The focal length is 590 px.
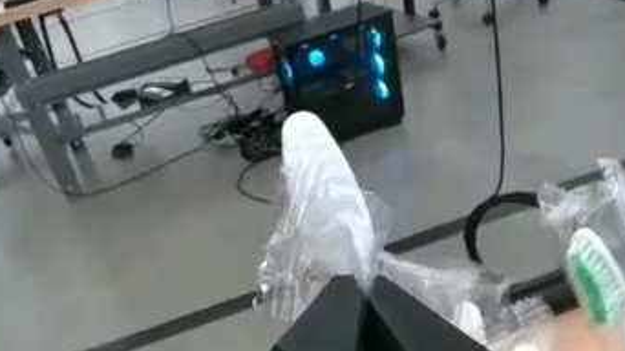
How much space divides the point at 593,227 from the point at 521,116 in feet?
7.59

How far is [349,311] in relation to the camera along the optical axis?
8.8 cm

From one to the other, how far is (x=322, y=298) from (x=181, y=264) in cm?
195.6

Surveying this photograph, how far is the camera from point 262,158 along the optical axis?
98.99 inches

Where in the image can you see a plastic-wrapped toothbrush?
(324, 214)

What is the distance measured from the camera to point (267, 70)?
2.55 meters

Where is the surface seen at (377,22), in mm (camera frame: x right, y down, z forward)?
(255, -603, 2368)

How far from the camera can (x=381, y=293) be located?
9.6cm

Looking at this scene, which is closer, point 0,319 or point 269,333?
point 269,333

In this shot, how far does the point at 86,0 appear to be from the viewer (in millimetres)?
2215

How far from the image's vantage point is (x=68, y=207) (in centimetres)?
249.0

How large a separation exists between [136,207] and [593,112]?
1.82 m

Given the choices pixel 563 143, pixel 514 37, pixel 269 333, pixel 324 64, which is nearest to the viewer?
pixel 269 333

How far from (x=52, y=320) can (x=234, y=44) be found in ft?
4.16

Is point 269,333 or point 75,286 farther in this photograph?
point 75,286

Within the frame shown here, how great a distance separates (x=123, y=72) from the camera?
2.38m

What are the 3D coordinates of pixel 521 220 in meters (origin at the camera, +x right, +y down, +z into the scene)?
(0.617, 0.133, 1.754)

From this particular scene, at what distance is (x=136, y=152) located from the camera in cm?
283.3
